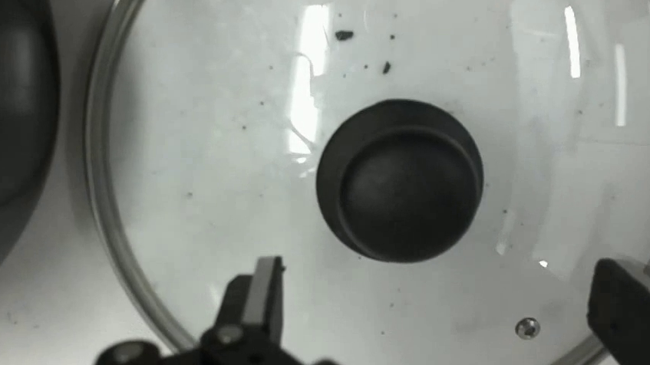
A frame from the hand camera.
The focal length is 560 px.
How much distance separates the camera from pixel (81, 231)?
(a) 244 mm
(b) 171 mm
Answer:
a
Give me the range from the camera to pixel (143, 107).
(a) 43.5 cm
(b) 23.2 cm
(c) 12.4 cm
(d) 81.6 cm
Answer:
b
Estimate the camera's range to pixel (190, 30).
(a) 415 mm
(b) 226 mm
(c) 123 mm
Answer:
b
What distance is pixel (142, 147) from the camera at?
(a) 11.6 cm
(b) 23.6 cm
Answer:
b
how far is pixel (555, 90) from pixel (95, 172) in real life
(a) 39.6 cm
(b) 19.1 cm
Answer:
b
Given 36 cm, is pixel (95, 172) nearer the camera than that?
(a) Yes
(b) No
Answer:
a
